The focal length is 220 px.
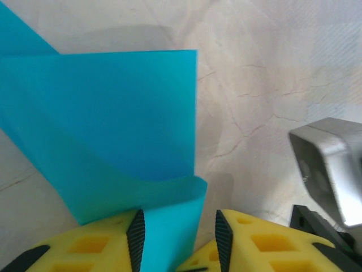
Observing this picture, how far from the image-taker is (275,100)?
0.517ft

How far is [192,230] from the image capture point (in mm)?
124

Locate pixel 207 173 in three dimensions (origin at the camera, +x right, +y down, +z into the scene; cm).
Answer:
(1.7, 2.1, 12.7)

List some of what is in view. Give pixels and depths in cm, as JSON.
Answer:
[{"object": "grey housing", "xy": [331, 164], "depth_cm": 8.9}]

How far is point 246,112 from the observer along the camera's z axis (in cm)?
13.8

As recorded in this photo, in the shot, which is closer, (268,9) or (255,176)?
(268,9)

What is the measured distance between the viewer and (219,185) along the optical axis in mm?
136

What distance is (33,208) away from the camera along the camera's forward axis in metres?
0.072

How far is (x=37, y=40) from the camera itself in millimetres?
63

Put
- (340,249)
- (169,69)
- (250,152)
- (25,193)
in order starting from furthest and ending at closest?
1. (250,152)
2. (340,249)
3. (169,69)
4. (25,193)

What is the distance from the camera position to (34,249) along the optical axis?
0.200ft

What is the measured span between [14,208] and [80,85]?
0.143 ft

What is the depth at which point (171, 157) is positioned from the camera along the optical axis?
0.343 ft

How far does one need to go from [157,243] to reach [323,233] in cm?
9.3

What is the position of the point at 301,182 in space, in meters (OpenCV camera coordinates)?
(0.130, 0.048, 0.231)

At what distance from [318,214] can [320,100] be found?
0.121 m

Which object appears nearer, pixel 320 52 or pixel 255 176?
pixel 255 176

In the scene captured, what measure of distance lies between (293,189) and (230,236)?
17.8 cm
